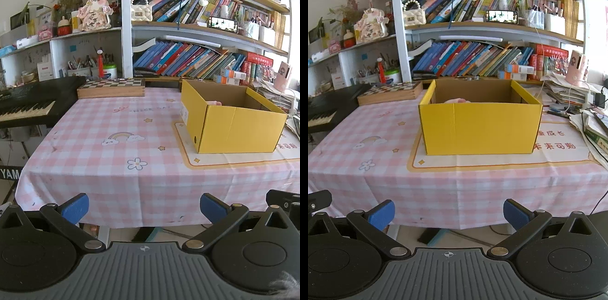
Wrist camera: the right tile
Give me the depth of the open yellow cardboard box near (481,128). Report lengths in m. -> Around 0.328 meters.
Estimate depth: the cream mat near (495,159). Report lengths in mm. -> Around 354 millimeters.
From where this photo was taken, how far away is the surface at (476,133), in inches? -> Around 13.2 inches.
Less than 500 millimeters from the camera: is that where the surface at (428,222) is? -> Yes.
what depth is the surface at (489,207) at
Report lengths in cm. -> Around 35.7 centimeters.
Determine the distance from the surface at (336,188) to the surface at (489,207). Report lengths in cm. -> Around 38.1 centimeters.
